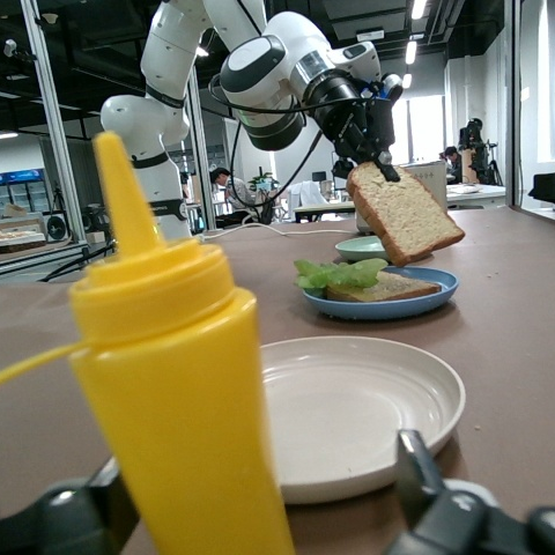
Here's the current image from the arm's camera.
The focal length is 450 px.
Does the TCP fall short of the blue plate at (406, 306) after 21 centimetres along its heading?
Yes.

How far does the beige-white plate at (342, 393) sit to either side of the jaws?
Right by 3.6 centimetres.

how far should the hand go to the side and up or down to be in front of the yellow mustard bottle
Left by 2.6 centimetres, then up by 4.4 centimetres.

Operator check: the blue plate at (406, 306) left or right of TCP?
Right.

would 7 centimetres of forward travel leave the gripper short of the beige-white plate at (342, 393)
Yes.

